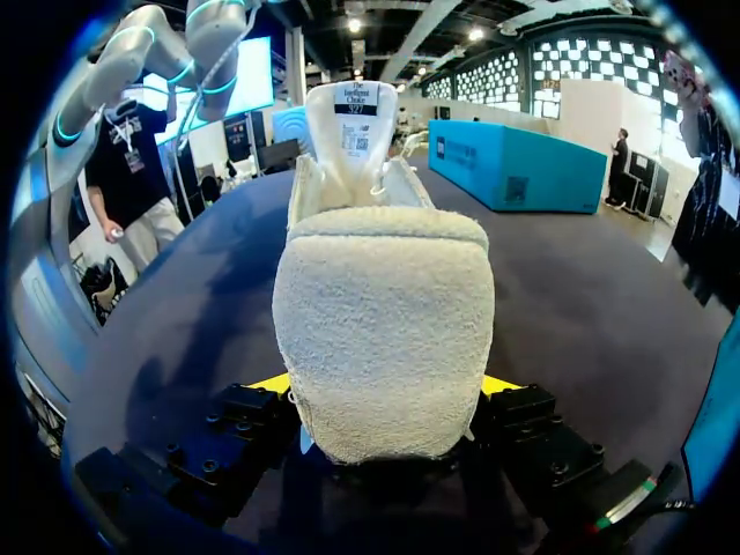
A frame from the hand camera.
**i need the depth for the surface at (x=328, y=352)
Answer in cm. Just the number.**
6.2

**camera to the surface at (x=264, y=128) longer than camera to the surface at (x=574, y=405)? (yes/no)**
yes

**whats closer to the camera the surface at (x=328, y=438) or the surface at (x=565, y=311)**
surface at (x=328, y=438)

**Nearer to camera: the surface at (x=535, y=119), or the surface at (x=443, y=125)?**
surface at (x=443, y=125)

